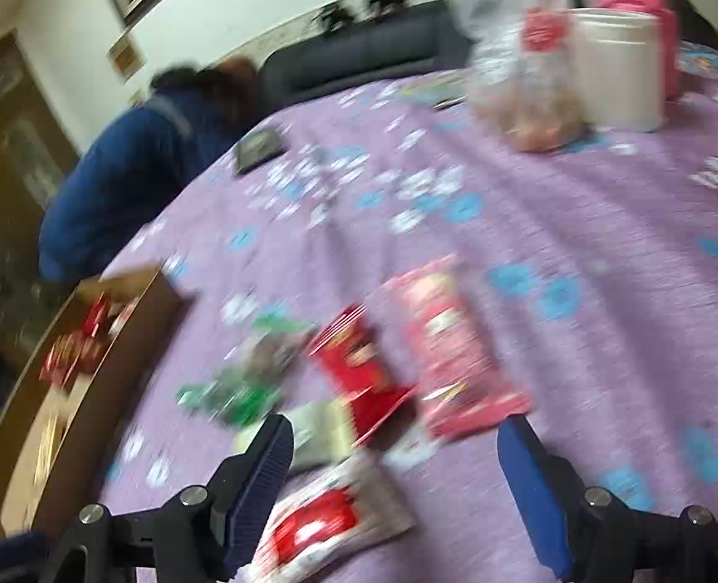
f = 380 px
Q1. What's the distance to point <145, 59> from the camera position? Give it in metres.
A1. 1.771 m

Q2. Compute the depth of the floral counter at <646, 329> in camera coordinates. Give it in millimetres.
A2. 130 mm

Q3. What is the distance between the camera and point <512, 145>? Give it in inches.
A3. 10.5 in

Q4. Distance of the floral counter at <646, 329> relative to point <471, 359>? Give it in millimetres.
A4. 83 mm

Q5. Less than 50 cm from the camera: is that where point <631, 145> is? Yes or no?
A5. yes

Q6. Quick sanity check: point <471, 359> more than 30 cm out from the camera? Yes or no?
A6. no

